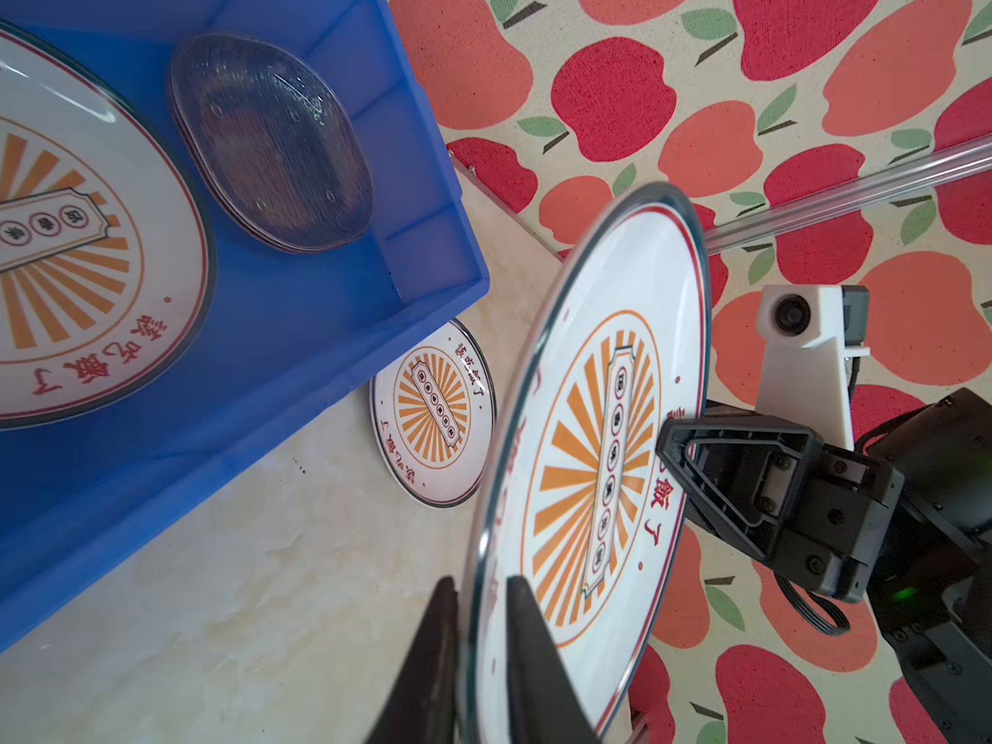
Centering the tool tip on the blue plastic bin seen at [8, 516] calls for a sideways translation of 206 mm left.
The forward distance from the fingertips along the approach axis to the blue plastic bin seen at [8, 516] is 79 mm.
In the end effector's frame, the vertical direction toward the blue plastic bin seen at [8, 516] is down.
